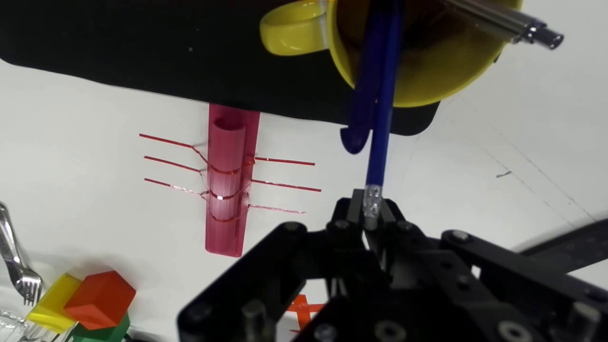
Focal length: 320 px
Tapping the pink tube on its right side as the camera sees it: will that move the pink tube away from the red cube at (101,296)?
=> No.
Moving the red cube at (101,296) only sideways to close the gap with the pink tube, does it go left or right?
=> Right.
Treating the picture as a map oriented with north at the top, which is further south: the pink tube or the red cube at (101,296)?
=> The red cube.
